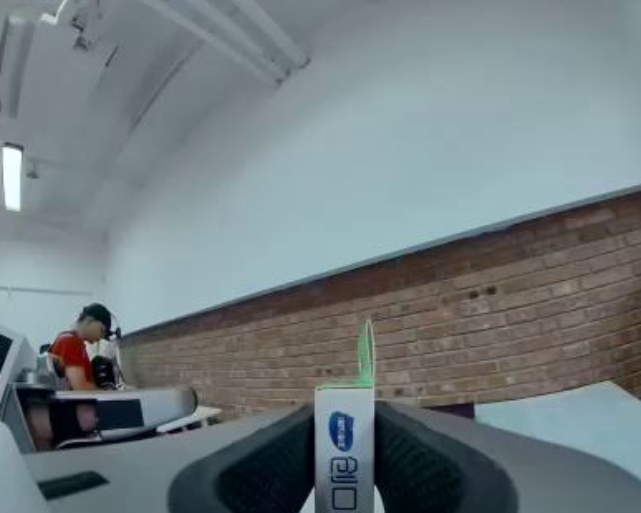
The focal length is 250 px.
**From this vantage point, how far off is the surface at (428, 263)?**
98.0cm

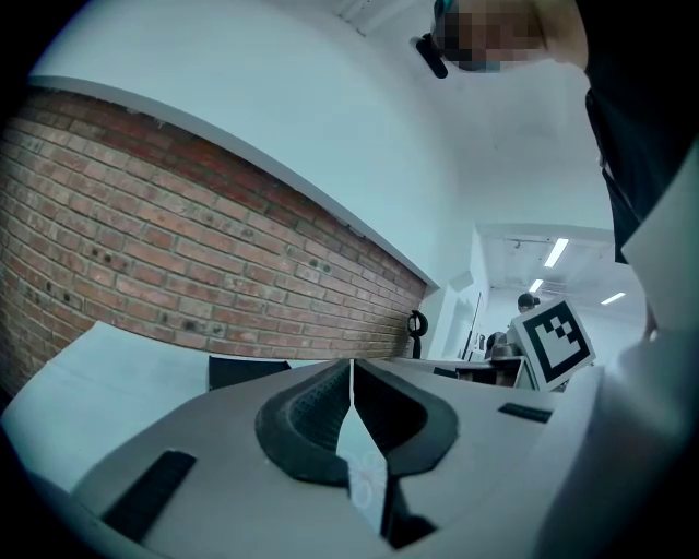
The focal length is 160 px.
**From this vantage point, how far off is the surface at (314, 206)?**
66.0cm

